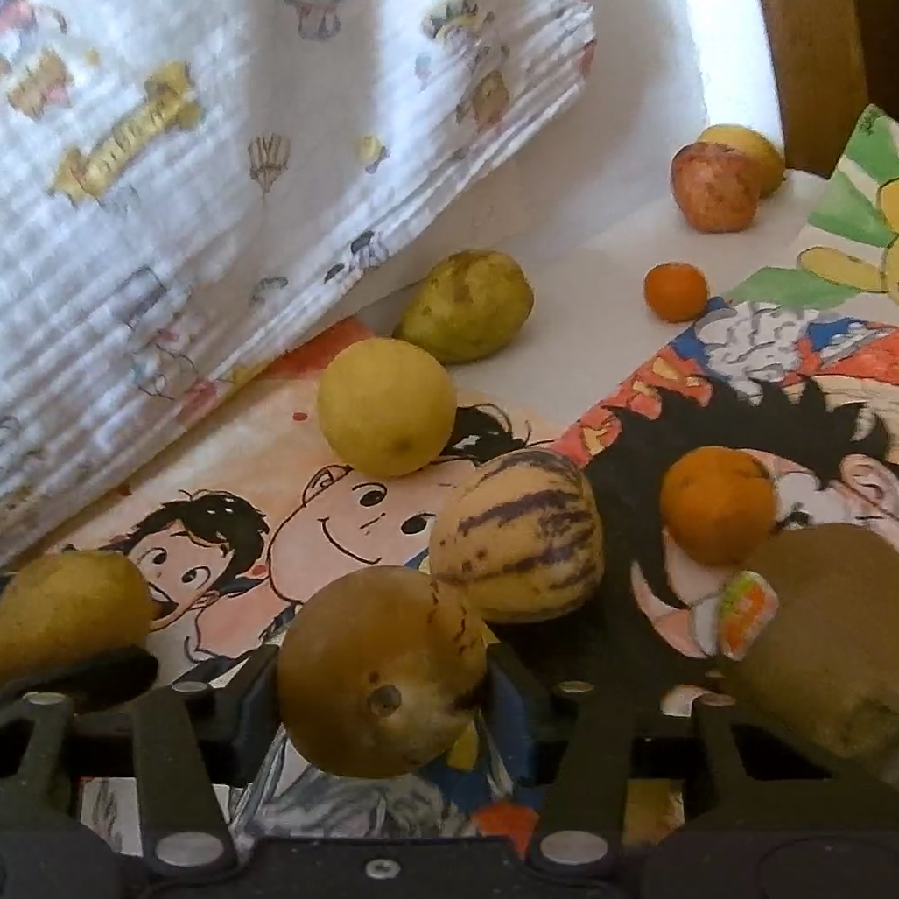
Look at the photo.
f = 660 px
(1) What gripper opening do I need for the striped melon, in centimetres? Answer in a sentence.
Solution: The width across the striped melon works out to 4.9 cm.
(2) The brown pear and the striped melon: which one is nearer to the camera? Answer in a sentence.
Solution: For the brown pear versus the striped melon, closer to the camera is the brown pear.
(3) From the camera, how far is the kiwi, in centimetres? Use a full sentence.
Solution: The camera's distance to the kiwi comes out to 11.0 cm.
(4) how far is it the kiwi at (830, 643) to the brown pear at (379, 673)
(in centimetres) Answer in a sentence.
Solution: Measured point to point, the kiwi and the brown pear are 9.3 cm apart.
